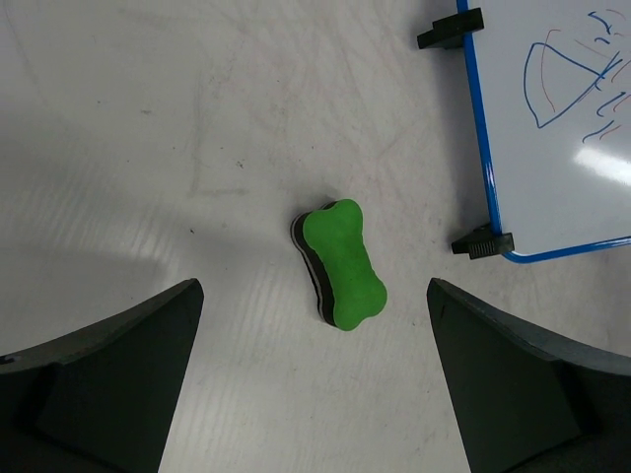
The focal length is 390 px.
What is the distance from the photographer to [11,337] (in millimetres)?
155

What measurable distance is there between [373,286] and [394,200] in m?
0.06

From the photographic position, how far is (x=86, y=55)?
0.17m

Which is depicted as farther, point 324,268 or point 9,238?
point 324,268

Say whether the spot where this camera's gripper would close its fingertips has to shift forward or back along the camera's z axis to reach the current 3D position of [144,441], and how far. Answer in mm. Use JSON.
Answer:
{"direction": "back", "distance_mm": 47}

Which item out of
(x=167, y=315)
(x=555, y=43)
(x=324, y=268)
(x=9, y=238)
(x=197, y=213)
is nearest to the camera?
(x=167, y=315)

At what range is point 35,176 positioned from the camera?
0.517 ft

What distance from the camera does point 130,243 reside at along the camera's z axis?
0.18m

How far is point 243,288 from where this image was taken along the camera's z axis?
20.6 cm

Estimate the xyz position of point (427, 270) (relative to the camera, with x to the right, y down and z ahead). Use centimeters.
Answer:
(7.8, 2.0, 27.5)

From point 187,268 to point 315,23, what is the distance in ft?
0.51

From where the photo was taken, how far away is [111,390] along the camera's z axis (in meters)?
0.09

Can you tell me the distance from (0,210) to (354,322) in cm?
17.3

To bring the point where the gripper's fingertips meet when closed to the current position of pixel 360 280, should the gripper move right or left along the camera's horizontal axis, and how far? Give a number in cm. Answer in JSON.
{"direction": "right", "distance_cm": 2.6}

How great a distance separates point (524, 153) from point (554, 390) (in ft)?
0.76

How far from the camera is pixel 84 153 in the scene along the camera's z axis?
6.54 inches

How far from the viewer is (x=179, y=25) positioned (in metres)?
0.18

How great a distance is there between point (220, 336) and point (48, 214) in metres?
0.10

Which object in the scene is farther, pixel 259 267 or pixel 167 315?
pixel 259 267

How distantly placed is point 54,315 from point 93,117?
3.42 inches

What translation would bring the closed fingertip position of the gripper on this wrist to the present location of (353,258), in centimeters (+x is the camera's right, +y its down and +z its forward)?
(2.2, -0.8, 7.0)

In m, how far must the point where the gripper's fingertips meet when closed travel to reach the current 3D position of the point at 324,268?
0.06

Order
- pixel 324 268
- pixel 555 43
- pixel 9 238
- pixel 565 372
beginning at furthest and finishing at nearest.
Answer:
pixel 555 43 → pixel 324 268 → pixel 9 238 → pixel 565 372

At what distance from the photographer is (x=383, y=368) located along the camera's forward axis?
257mm

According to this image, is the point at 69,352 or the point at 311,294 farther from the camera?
the point at 311,294

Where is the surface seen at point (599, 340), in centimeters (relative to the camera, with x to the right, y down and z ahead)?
(30.2, 10.5, 40.9)

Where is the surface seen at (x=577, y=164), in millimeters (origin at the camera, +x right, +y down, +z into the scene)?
(175, -53, 257)
